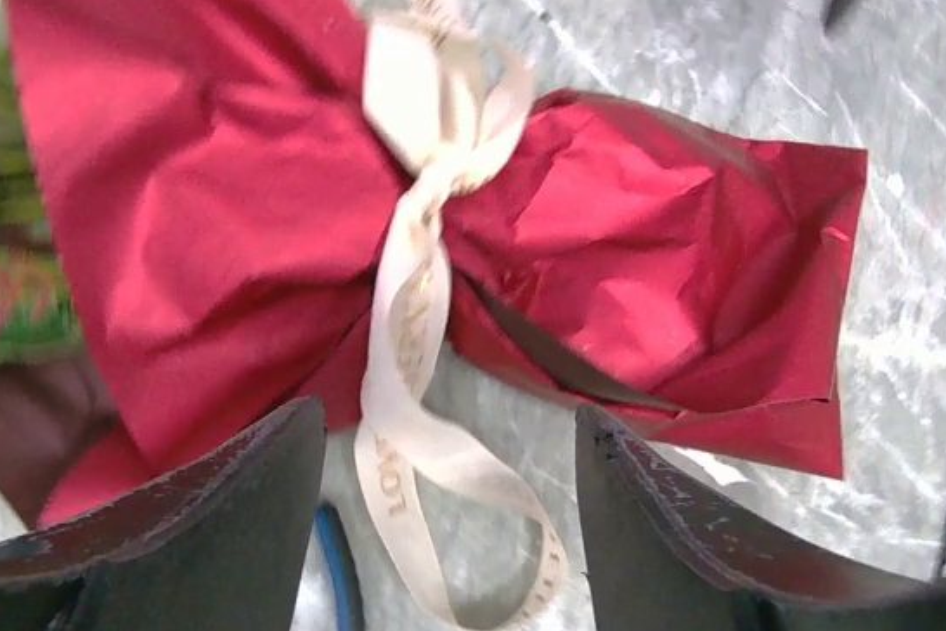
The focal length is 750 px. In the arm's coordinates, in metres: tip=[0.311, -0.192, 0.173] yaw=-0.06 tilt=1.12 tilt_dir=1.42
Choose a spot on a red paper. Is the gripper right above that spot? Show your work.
Red paper: pixel (222, 179)
Where the gripper would land: (394, 460)
Error right in the picture ≈ -0.063 m
Error up in the picture ≈ 0.087 m
Picture right, in the arm's axes = (cos(yaw), sin(yaw)) = (cos(-0.06), sin(-0.06)) = (0.998, -0.060)
Picture up, in the arm's axes = (-sin(yaw), cos(yaw)) = (0.060, 0.998)
Move = error right · picture right + error up · picture up = -0.063 · (0.998, -0.060) + 0.087 · (0.060, 0.998) = (-0.058, 0.091) m
New position = tip + move = (0.311, -0.192) + (-0.058, 0.091) = (0.253, -0.101) m
Distance to move = √((-0.058)² + 0.091²) = 0.108 m
Lined up (within 0.02 m)? 0.108 ≥ 0.02, so no
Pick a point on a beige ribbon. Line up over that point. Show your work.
Beige ribbon: pixel (446, 123)
Where the gripper would land: (394, 460)
Error right in the picture ≈ 0.011 m
Error up in the picture ≈ 0.116 m
Picture right, in the arm's axes = (cos(yaw), sin(yaw)) = (cos(-0.06), sin(-0.06)) = (0.998, -0.060)
Picture up, in the arm's axes = (-sin(yaw), cos(yaw)) = (0.060, 0.998)
Move = error right · picture right + error up · picture up = 0.011 · (0.998, -0.060) + 0.116 · (0.060, 0.998) = (0.018, 0.115) m
New position = tip + move = (0.311, -0.192) + (0.018, 0.115) = (0.329, -0.077) m
Distance to move = √(0.018² + 0.115²) = 0.116 m
Lined up before moving (within 0.02 m)? 0.116 ≥ 0.02, so no
